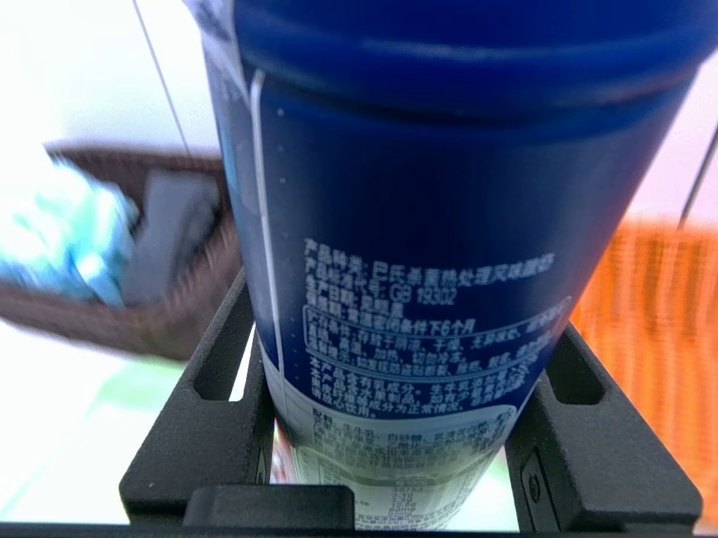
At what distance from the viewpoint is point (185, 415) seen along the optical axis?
0.245 feet

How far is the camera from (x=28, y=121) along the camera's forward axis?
506mm

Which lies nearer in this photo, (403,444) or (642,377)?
(403,444)

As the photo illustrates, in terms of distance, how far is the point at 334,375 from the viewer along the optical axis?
6.3 cm

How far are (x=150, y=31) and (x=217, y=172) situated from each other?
0.126 meters

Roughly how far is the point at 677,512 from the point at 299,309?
0.056 meters

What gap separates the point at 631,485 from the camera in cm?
6.7

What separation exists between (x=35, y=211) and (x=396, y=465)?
1.442ft

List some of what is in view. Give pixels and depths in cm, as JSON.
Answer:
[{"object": "bottle", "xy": [452, 225], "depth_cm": 4.6}]

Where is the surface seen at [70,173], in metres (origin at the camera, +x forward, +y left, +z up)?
(0.440, 0.270, 0.089)

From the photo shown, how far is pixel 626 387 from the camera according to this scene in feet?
1.139

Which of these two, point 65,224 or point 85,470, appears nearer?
point 85,470

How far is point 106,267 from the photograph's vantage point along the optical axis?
1.359ft

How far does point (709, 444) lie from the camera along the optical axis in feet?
1.030

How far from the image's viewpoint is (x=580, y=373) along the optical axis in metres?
0.090

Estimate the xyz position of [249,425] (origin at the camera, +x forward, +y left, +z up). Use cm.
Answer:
(7.4, 1.7, -2.4)

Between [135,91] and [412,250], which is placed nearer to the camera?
[412,250]
